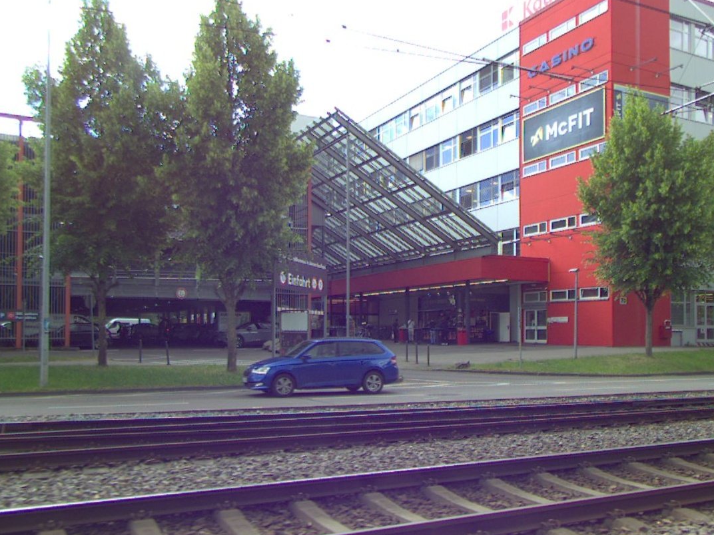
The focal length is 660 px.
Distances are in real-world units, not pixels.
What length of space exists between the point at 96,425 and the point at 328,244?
161ft

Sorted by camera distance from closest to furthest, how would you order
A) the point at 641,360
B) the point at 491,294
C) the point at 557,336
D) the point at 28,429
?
the point at 28,429 → the point at 641,360 → the point at 557,336 → the point at 491,294

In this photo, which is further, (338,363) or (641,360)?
(641,360)

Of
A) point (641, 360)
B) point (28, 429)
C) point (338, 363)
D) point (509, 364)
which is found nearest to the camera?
point (28, 429)

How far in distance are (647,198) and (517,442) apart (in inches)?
1029

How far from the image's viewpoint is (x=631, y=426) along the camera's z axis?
9.51 meters

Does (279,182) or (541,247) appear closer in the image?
(279,182)

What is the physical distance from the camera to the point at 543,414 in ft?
32.3

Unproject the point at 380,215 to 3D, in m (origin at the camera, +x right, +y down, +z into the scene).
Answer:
(1.63, -3.48, 46.83)

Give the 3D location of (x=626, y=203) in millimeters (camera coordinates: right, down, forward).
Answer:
(12269, -2776, 30816)

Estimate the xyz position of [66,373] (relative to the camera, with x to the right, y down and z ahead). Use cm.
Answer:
(-870, 304, 1913)

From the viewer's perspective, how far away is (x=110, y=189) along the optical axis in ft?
71.9

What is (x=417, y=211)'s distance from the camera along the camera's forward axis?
43.7m

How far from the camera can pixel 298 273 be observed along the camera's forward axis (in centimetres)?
2764

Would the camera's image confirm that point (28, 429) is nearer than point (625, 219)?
Yes

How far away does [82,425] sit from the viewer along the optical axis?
8246 mm

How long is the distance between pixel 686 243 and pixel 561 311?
584 inches

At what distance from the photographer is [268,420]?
938cm

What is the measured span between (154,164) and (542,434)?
15498 millimetres

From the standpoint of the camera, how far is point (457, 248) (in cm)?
4441

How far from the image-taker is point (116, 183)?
22.0 meters

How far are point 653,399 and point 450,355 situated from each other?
59.7 feet

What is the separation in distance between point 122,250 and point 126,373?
4.28 meters
